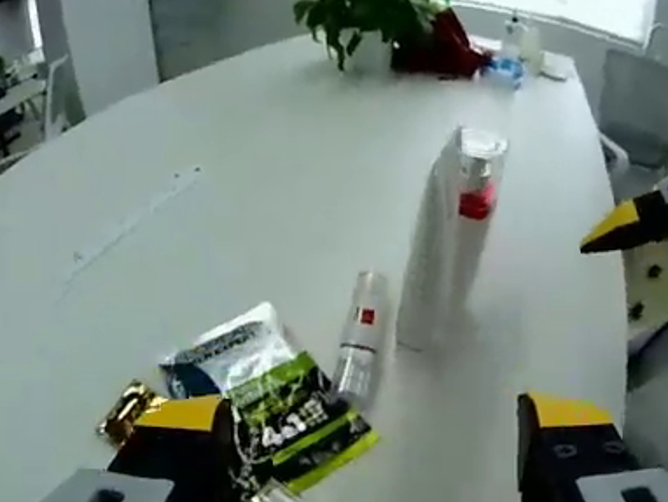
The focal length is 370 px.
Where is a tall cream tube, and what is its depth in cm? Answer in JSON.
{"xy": [431, 270], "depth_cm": 20.3}
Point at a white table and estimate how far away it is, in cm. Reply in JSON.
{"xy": [235, 196], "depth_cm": 46.7}
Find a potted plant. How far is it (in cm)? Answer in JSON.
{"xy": [366, 4], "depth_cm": 76.9}
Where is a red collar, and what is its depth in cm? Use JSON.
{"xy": [474, 207], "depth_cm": 23.7}
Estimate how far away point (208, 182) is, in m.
0.495
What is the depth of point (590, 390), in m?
0.255
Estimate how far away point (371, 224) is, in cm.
42.7
